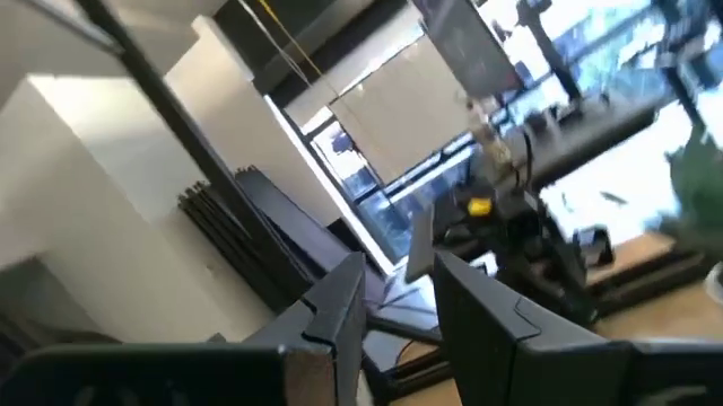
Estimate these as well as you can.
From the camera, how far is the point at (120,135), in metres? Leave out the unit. 2.823
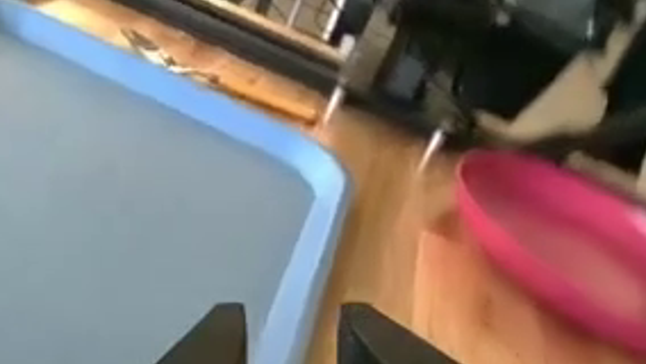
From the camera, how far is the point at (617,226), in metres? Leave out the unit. 0.697
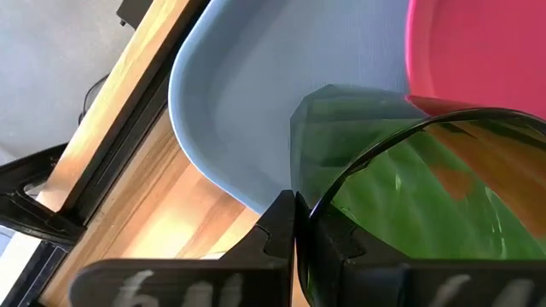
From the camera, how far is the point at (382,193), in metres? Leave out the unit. 0.127
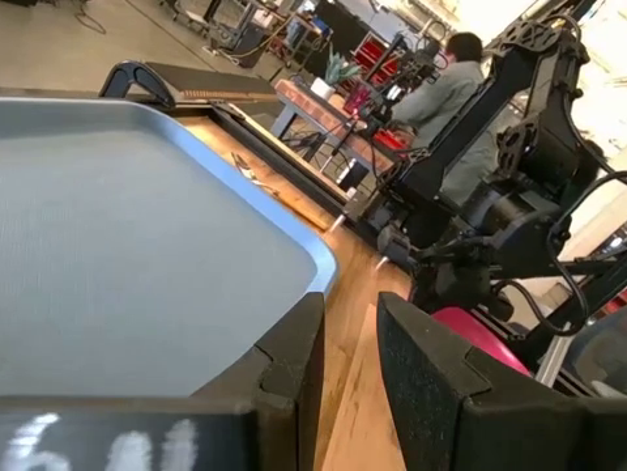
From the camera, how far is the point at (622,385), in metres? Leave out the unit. 2.067
